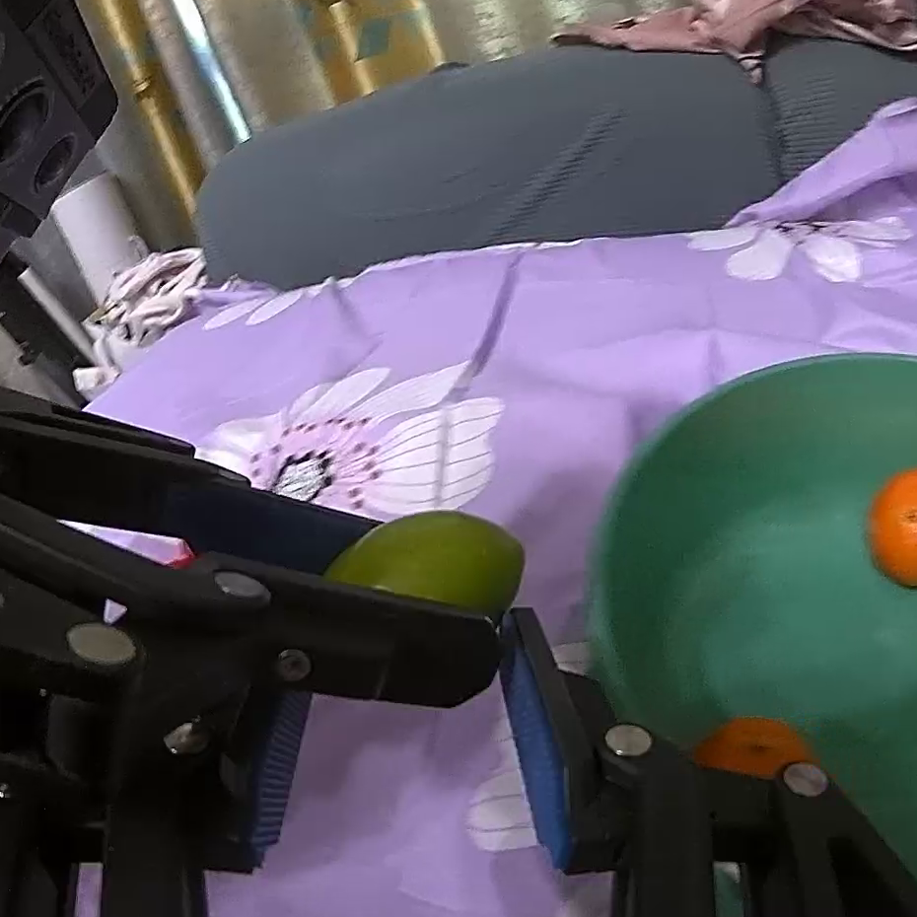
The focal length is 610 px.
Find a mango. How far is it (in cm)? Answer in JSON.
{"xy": [431, 563], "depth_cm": 11.4}
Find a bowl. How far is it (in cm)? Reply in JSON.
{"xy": [648, 469], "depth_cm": 18.6}
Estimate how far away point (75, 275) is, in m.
1.415
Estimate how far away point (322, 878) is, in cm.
16.5
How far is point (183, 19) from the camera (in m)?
0.888
